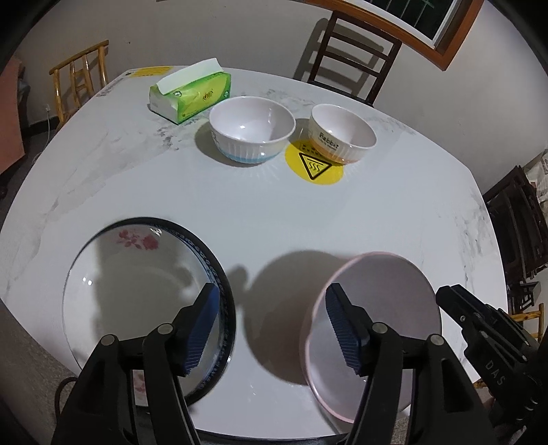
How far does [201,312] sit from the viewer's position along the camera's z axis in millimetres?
87

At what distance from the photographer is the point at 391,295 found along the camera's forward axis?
0.604 feet

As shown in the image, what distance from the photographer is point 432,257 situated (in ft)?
0.941

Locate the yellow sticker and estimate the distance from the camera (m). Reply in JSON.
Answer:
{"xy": [313, 167], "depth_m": 0.311}

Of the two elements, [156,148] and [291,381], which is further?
[156,148]

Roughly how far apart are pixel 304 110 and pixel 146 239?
15.17 inches

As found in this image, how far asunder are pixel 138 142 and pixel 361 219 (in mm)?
372

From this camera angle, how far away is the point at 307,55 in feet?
2.500

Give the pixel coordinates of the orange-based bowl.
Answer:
(340, 138)

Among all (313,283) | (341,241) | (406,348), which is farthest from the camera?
(341,241)

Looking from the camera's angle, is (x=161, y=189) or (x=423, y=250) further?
(x=423, y=250)

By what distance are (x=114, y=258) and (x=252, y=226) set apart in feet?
0.533

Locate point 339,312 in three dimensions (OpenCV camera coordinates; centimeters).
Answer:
(3.2, 3.8, 9.2)

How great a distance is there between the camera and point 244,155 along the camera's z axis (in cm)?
24.7

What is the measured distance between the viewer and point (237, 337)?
190mm

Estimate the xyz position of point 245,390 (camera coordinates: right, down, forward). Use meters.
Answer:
(-0.028, 0.157, 0.167)

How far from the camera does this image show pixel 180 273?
0.606 ft

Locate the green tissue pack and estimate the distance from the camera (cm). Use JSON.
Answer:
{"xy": [192, 93], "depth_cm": 27.6}

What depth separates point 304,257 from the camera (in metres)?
0.242

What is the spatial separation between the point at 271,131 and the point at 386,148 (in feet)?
0.887
